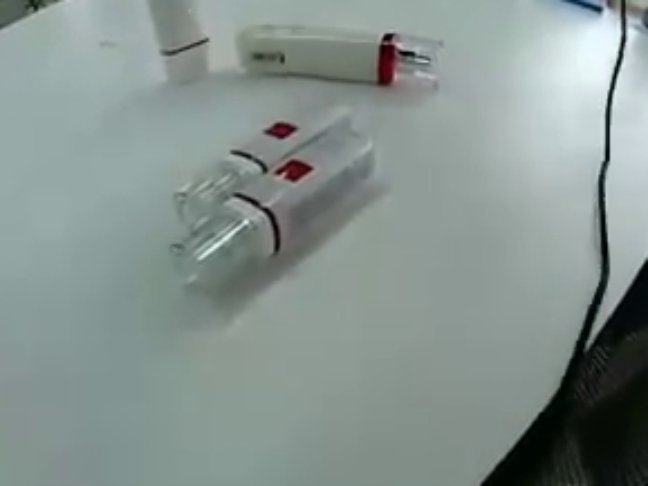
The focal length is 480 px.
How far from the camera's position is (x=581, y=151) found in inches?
12.31

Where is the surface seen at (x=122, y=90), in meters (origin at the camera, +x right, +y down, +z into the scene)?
(-0.178, -0.149, 0.393)

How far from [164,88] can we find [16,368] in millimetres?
276

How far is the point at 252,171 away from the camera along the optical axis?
0.236m

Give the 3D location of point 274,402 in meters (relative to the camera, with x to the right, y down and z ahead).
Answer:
(-0.019, 0.061, 0.173)

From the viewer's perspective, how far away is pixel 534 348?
0.190 meters

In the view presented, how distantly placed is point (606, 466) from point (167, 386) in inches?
7.19

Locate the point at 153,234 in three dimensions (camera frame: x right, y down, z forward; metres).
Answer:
(-0.091, -0.008, 0.245)

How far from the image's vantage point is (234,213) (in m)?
0.213

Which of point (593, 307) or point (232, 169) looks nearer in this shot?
point (593, 307)

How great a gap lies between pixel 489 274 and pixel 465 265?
13mm

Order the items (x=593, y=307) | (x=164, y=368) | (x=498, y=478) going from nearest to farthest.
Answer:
(x=498, y=478) < (x=164, y=368) < (x=593, y=307)

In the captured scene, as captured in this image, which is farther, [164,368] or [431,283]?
[431,283]

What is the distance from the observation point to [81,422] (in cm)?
16.7

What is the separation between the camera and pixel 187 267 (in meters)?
0.203

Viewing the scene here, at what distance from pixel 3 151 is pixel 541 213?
0.415 metres

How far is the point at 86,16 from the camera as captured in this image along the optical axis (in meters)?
0.668

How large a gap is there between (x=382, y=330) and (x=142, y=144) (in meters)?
0.222

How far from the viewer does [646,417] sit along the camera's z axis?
161mm

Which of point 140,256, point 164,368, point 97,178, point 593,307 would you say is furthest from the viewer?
point 97,178

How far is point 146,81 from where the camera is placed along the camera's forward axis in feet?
1.319

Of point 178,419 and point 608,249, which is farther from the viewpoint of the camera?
point 608,249

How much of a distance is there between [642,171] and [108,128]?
1.336 feet
